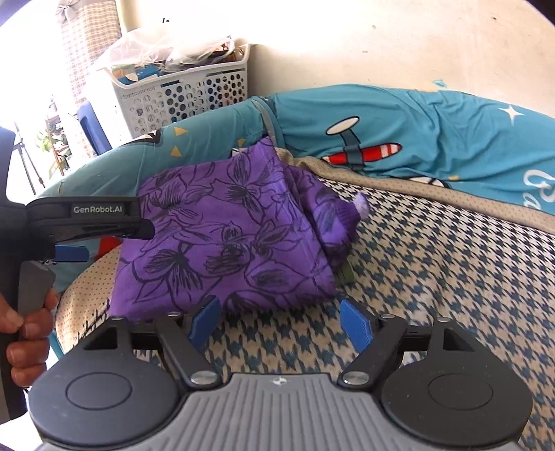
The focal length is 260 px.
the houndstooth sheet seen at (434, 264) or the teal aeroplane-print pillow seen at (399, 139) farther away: The teal aeroplane-print pillow.
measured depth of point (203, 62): 47.4 centimeters.
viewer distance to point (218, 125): 45.4 centimeters.
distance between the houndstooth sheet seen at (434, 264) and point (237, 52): 66.5 centimeters.
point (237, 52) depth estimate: 54.9 centimeters.
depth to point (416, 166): 38.9 centimeters.
